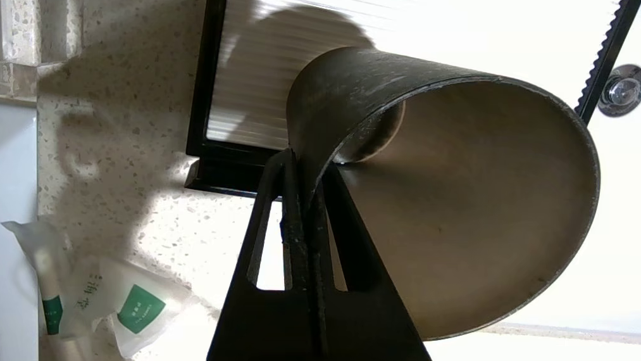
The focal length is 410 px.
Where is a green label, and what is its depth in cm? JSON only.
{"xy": [142, 307], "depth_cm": 28.4}
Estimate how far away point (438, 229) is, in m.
0.167
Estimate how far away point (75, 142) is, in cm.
27.2
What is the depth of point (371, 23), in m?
0.206
